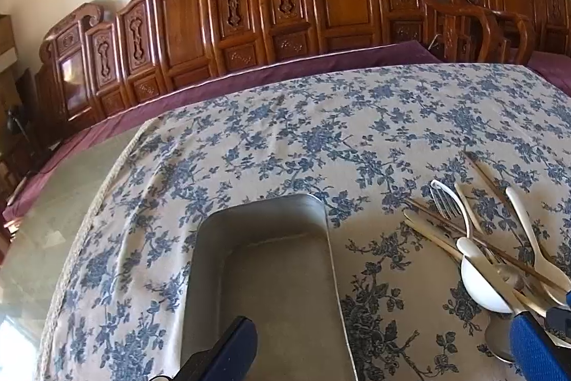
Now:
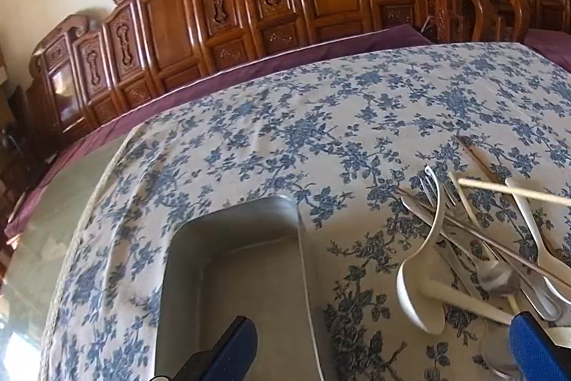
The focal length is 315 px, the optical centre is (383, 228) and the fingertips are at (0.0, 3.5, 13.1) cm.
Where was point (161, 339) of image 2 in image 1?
[188, 320]
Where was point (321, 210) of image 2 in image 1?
[339, 211]
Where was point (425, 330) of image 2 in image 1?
[435, 320]
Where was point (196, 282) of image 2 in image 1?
[218, 271]
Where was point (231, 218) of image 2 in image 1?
[257, 212]
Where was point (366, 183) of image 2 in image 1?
[381, 189]
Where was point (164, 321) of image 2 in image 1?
[190, 304]
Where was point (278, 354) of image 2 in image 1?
[299, 340]
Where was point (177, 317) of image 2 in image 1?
[200, 302]
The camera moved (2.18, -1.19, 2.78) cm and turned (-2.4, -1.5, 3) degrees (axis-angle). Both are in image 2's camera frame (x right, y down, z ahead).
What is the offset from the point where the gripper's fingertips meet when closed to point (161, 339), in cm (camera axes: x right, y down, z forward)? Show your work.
Same point in image 1: (188, 320)
Lens distortion: too large to triangulate
Depth ≈ 17.3 cm
Right of the camera ≈ -15.9 cm
Down from the camera ≈ 7.9 cm
Offset = (right, down, depth) − fingertips = (-15.9, 7.9, 17.3) − (0.0, 3.5, 13.1) = (-15.9, 4.4, 4.2) cm
Would the fingertips close on that exact spot? no
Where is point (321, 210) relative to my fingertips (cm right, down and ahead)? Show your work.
Same point in image 1: (339, 211)
Lens distortion: small
Without the rotation = (339, 211) rotated by (2.4, 1.5, -3) degrees = (346, 200)
Shift in x = 346 − 321 = 25 px
Pixels from centre = 346 − 383 = -37 px
Depth = (focal length × move right − pixels from centre × move ahead) / shift = (315 × 2.18 − (-37) × 2.78) / 25 = (686.7 − (-102.86)) / 25 = 789.56 / 25 = 31.6 cm
Right of the camera = (x − centre x) × depth / focal length = (321 − 383) × 31.6 / 315 = -6.2 cm
Down from the camera = (y − centre y) × depth / focal length = (210 − 228) × 31.6 / 315 = -1.8 cm
Offset = (right, down, depth) − fingertips = (-6.2, -1.8, 31.6) − (0.0, 3.5, 13.1) = (-6.2, -5.3, 18.5) cm
Would the fingertips close on that exact spot? no
